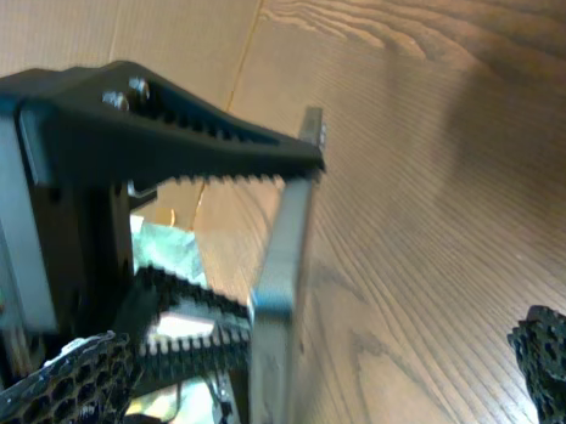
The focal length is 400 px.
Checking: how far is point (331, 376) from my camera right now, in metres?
That's 0.321 m.
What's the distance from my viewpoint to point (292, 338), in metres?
Looks like 0.071 m.
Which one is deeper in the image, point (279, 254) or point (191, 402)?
Point (191, 402), I'd say.
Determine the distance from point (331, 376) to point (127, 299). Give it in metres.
About 0.215 m.
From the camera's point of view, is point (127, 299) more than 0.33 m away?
nope
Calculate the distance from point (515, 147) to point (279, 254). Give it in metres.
roughly 0.184 m
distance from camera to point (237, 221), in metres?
Roughly 0.598 m from the viewpoint.
